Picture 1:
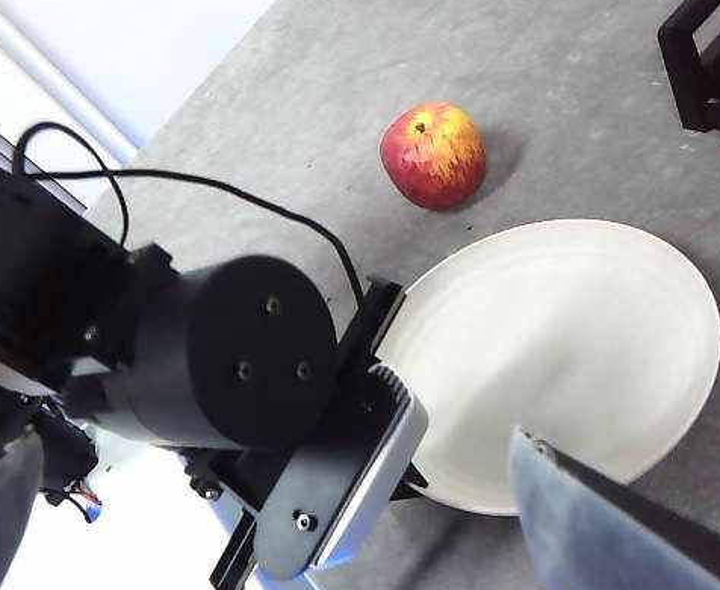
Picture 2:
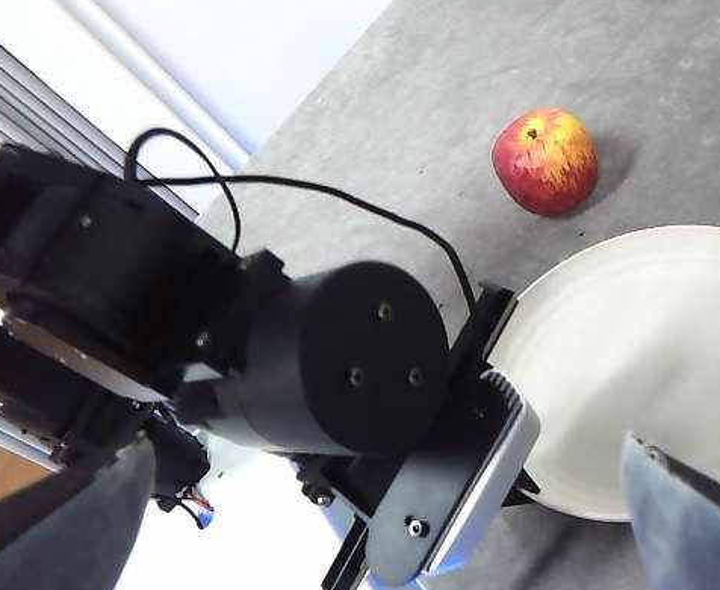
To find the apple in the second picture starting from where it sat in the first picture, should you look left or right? Right.
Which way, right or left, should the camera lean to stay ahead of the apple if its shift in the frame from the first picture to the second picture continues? Right.
